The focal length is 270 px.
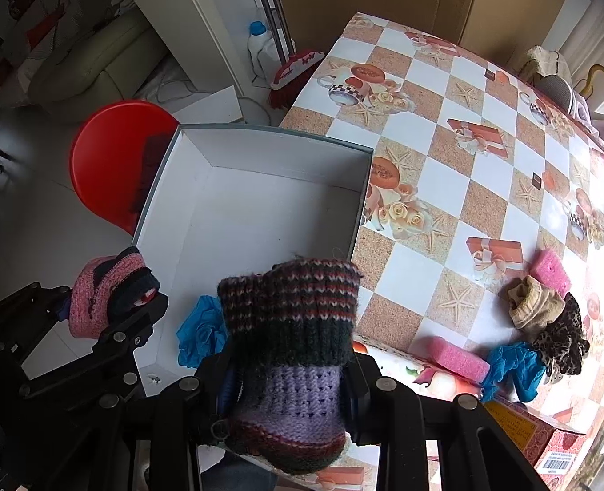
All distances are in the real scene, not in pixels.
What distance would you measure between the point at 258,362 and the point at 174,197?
251 millimetres

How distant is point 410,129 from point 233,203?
25.5 centimetres

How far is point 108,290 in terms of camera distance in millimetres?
124

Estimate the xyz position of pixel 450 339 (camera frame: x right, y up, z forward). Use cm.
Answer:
(17.3, -10.6, 27.2)

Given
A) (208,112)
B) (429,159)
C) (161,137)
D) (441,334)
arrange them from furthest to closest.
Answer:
(208,112)
(161,137)
(429,159)
(441,334)

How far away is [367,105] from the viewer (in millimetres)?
342

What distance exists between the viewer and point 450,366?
0.23 meters

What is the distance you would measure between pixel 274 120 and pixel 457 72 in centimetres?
77.4

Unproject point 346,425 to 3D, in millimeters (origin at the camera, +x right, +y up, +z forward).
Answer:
(15, -58, 74)

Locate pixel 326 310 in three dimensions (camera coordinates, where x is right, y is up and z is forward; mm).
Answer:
(8, -21, 87)

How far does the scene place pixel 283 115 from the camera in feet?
3.24

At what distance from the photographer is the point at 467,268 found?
28.6 centimetres

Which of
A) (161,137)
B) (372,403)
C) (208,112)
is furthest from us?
(208,112)

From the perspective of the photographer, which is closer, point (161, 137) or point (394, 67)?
point (394, 67)

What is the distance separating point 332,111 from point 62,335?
156.8 centimetres

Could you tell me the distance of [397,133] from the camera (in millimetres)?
329

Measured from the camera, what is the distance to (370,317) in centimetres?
28.9

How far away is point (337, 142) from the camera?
0.23 m

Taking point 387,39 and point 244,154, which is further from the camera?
point 387,39

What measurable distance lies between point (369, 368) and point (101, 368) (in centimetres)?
12.0

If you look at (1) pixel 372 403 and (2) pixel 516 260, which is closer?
(1) pixel 372 403

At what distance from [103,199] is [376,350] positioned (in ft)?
2.20

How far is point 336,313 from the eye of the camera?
0.287 ft
